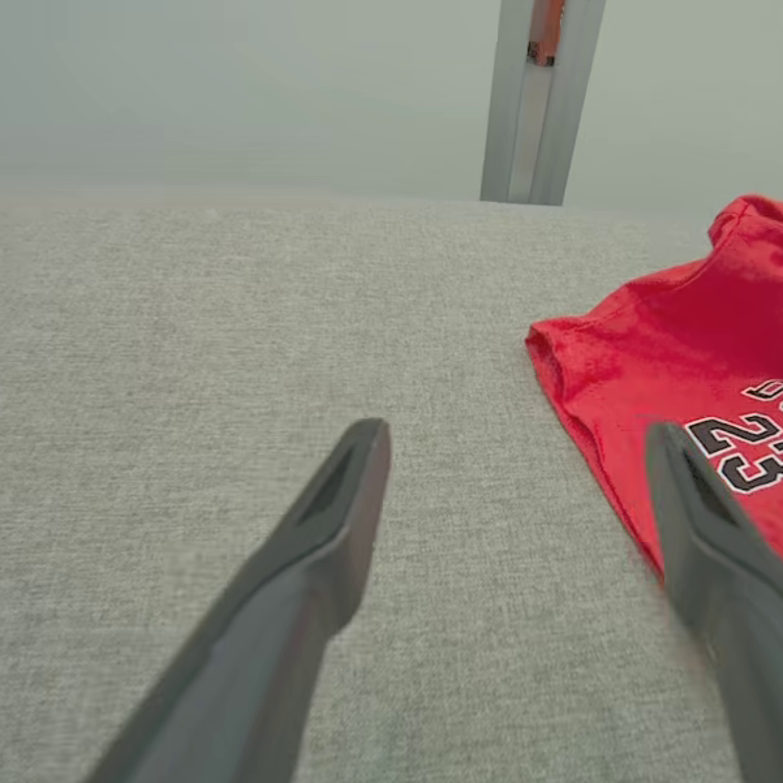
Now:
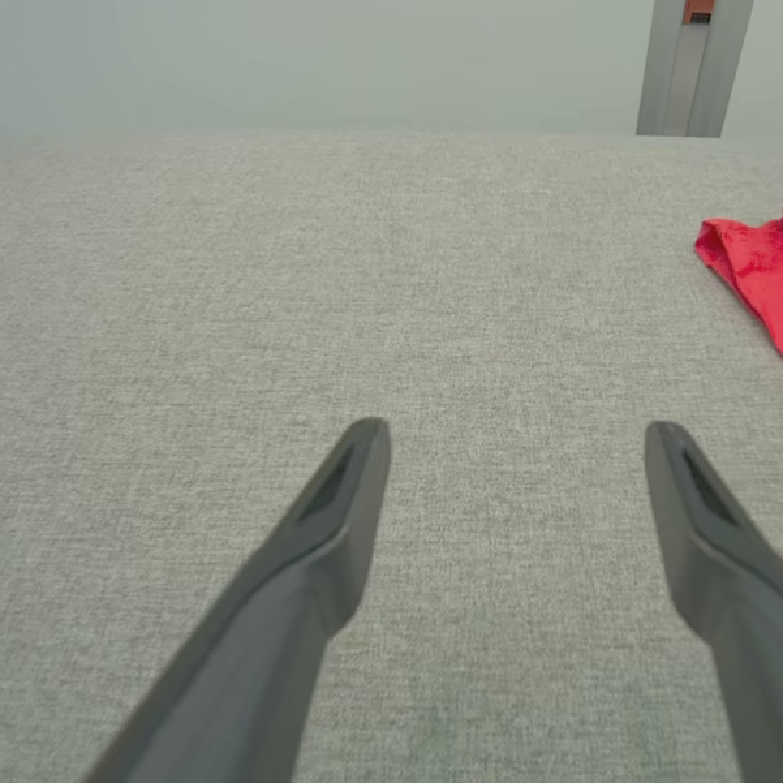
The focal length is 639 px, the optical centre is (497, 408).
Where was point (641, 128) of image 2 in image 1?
[486, 178]
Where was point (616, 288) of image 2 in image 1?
[420, 405]
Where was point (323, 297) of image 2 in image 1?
[50, 428]
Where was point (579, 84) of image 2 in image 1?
[420, 131]
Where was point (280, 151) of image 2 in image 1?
[41, 215]
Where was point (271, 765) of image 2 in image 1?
on the gripper
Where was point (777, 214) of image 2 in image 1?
[601, 307]
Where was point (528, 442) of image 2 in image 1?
hidden
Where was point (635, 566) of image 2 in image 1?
out of view
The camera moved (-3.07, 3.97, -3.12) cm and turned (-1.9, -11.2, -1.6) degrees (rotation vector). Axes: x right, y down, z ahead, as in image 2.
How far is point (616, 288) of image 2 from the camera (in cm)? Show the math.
Same point in image 1: (420, 405)
Lens distortion: small
Without the rotation = (420, 405) rotated by (1.9, 11.2, 1.6) degrees = (546, 383)
Shift in y = 383 - 288 = 95 px
Pixels from centre = 383 - 408 = -25 px
Depth = (focal length * move down - pixels from centre * move ahead) / shift = (639 * 3.97 - (-25) * (-3.12)) / 95 = (2536.83 - 78) / 95 = 2458.83 / 95 = 25.9 cm
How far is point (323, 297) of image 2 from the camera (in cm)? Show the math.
Same point in image 1: (50, 428)
Lens distortion: too large to triangulate
Depth: about 25.1 cm
